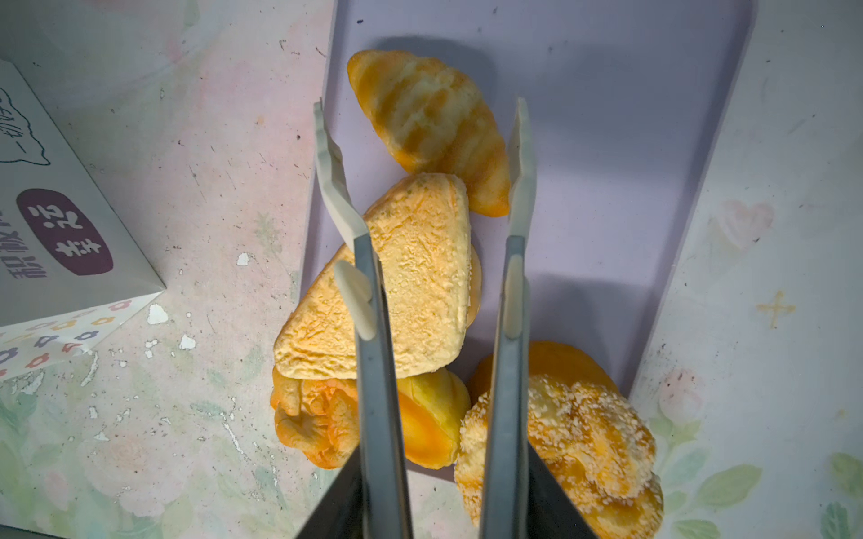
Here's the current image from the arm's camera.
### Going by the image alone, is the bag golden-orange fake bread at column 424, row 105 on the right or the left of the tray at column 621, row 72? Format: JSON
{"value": "left"}

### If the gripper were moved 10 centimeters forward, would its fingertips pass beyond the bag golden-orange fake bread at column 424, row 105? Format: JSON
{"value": false}

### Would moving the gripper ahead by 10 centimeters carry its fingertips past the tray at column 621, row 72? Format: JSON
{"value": false}

